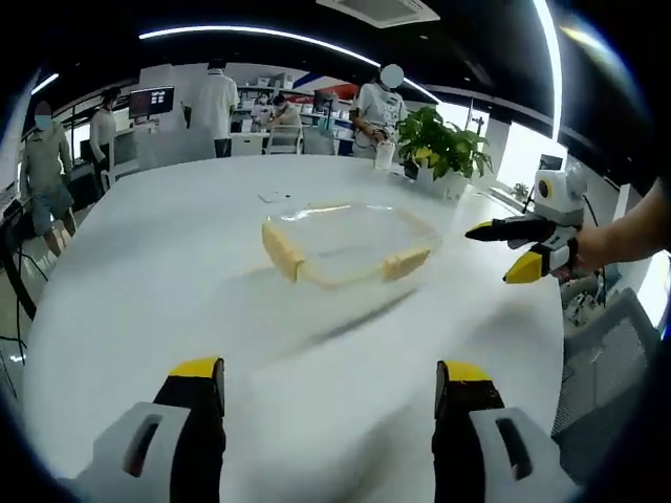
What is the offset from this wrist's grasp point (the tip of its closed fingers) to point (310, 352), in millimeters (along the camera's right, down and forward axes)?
(-15, 26, 46)

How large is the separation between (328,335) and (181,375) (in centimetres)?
13.2

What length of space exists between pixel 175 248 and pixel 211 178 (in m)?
0.376

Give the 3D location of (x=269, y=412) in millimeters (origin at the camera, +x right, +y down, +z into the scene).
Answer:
(-43, 105, 121)

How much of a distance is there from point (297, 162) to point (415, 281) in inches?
28.34

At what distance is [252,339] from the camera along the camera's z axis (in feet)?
0.558

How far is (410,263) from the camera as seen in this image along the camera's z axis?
0.591ft

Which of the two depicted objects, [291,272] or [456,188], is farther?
[456,188]

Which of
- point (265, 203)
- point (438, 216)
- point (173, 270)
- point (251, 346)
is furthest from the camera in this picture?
point (438, 216)

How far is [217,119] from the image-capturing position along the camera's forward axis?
1791mm

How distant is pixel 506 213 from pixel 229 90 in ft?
8.925

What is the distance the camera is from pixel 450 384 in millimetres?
72

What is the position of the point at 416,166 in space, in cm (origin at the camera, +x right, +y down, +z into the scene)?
(36.0, -39.8, 84.1)

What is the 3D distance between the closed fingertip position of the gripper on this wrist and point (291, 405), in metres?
0.058

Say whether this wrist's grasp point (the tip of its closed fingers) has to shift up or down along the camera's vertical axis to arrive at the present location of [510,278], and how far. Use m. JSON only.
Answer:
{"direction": "up", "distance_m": 0.032}

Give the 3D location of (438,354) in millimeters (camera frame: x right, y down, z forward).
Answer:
(102, 91, 181)

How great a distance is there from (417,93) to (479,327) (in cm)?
676.4

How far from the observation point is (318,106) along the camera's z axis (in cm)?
364.9

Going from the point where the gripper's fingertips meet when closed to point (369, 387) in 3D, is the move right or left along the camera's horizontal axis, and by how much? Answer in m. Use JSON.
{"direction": "right", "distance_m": 0.031}

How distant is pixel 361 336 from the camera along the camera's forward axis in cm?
19.1

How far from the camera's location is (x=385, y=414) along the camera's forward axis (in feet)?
0.428

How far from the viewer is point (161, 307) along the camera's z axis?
170 millimetres

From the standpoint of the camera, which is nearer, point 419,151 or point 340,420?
point 340,420

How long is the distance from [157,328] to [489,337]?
13.81 inches

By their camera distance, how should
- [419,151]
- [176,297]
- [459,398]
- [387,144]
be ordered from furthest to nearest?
[387,144] > [419,151] > [176,297] > [459,398]

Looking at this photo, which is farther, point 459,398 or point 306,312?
point 306,312

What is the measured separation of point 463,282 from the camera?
0.292m
